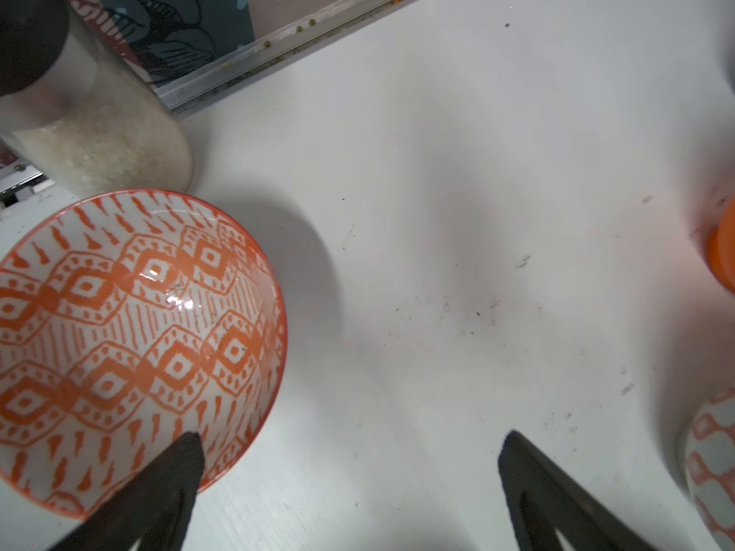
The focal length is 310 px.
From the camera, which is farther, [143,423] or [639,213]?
[639,213]

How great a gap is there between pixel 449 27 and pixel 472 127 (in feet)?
0.243

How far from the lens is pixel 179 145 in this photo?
0.162m

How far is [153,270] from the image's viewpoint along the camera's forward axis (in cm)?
15.7

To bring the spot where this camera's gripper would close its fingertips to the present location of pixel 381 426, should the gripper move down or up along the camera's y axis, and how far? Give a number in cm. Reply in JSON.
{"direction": "down", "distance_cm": 3.2}

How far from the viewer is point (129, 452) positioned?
131mm

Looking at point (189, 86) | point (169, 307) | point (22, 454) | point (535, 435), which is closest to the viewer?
point (22, 454)

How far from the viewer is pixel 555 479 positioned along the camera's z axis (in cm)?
7.6

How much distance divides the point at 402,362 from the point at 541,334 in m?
0.092

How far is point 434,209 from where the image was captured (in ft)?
0.666

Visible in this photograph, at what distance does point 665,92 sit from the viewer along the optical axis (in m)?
0.247

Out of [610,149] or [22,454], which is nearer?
[22,454]

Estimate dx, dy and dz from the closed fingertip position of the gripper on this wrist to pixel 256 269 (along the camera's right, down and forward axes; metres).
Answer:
(-0.044, -0.052, 0.043)

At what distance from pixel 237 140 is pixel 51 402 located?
153 millimetres

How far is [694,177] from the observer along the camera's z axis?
9.45 inches

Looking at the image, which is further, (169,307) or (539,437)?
(539,437)

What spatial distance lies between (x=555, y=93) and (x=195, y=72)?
10.75 inches

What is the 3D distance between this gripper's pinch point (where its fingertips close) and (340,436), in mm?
88

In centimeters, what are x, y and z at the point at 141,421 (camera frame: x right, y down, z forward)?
(-10.9, 6.6, 14.4)

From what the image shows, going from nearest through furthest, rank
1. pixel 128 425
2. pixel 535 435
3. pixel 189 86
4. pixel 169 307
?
pixel 128 425
pixel 169 307
pixel 535 435
pixel 189 86

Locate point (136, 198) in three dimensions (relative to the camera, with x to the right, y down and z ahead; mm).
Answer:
(-99, -31, 125)

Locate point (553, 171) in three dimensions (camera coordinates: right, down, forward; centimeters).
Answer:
(12.8, -6.8, 22.2)

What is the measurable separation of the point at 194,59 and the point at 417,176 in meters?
0.191

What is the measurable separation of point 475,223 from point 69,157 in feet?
0.693

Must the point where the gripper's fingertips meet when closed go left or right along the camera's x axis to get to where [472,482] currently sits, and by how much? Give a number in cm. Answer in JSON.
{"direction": "right", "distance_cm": 6.6}

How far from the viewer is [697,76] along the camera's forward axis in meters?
0.255

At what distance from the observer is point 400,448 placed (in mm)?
179
